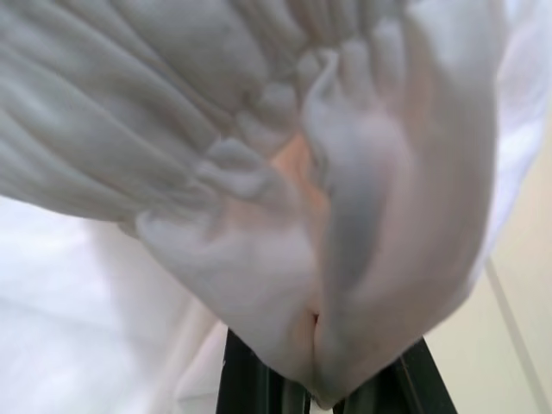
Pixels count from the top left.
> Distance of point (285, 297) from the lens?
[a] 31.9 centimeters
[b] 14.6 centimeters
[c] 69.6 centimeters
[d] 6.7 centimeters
d
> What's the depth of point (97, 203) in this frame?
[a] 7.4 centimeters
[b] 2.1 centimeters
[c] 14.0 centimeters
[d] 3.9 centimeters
a
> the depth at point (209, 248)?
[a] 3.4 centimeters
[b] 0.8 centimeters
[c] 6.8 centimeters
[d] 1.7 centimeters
c
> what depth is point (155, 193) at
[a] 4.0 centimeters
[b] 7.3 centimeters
b
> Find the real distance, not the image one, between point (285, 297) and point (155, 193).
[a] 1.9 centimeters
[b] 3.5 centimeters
b
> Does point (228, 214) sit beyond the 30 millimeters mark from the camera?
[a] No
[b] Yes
b
